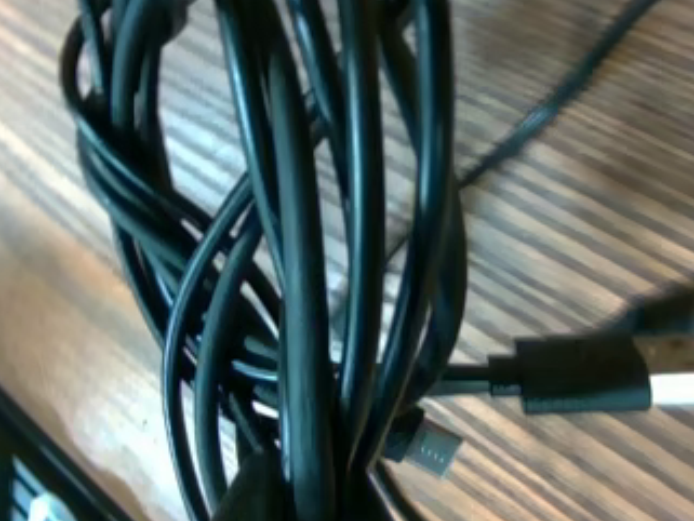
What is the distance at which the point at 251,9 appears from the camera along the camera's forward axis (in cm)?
7.6

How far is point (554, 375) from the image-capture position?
0.391 feet

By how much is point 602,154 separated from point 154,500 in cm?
22.5

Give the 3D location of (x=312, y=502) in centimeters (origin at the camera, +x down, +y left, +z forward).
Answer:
(2.7, 0.4, 7.9)

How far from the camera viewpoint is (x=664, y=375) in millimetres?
115

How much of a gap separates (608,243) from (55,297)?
220 mm

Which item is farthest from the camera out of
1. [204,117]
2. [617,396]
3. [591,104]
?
[204,117]

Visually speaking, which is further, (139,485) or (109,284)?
(139,485)

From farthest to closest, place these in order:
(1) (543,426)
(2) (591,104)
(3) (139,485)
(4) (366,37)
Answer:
(3) (139,485), (1) (543,426), (2) (591,104), (4) (366,37)

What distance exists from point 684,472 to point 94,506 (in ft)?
0.79

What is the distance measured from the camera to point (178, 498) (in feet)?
0.90

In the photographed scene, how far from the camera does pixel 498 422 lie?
180mm

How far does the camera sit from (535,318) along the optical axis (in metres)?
0.17

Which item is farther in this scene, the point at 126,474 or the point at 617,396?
the point at 126,474

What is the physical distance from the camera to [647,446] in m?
0.16

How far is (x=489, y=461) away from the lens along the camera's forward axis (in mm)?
185

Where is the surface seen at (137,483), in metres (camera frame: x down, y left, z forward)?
(0.092, 0.087, 0.288)

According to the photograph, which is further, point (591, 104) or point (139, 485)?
point (139, 485)

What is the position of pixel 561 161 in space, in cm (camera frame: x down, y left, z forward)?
(-2.1, -4.5, 15.1)

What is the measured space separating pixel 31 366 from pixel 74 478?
54 millimetres

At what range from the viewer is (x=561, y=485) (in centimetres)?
17.5

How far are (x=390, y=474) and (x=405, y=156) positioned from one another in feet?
0.30

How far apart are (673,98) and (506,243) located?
0.05 metres
